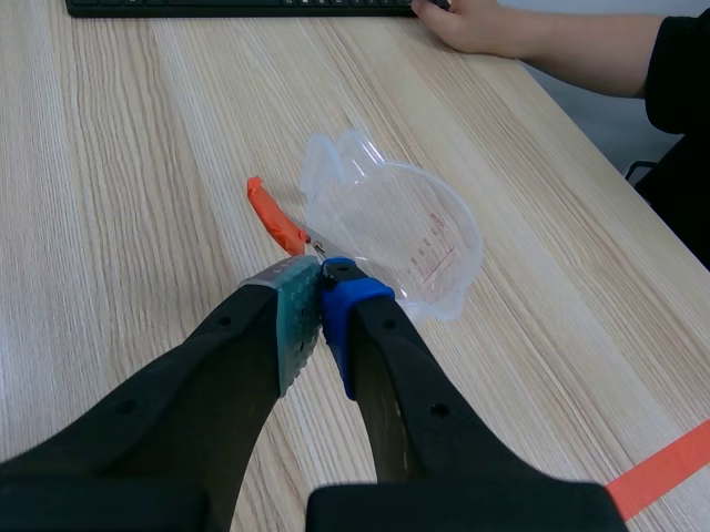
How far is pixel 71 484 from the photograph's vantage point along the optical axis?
4.5 centimetres

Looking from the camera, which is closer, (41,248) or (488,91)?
(41,248)

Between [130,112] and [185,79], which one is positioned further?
[185,79]

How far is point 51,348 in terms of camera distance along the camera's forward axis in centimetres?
23.6

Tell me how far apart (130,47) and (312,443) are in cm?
37.0

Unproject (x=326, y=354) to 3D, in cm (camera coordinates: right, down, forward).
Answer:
(-2.2, 5.6, 26.9)

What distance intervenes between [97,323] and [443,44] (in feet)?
1.487

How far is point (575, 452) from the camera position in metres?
0.269

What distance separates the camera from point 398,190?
0.834ft

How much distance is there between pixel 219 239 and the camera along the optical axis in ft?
0.969

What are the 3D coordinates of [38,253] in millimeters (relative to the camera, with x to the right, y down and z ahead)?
(-199, -7, 263)

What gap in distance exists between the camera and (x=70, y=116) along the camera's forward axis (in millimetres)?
324

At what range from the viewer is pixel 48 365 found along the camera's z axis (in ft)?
0.758

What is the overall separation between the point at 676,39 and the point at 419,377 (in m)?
0.611

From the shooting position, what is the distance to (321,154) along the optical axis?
0.254 m

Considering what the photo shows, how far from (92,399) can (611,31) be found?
624mm

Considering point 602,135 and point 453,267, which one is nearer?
point 453,267

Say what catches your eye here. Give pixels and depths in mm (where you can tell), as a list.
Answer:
- thin flat orange strip (663, 472): 274 mm
- black keyboard (223, 6)
